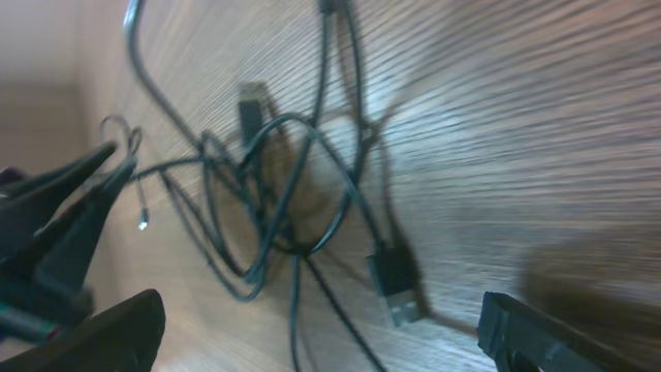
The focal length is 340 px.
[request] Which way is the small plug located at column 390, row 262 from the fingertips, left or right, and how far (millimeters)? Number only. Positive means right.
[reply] 24
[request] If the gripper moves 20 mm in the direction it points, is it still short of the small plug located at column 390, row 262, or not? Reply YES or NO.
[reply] YES
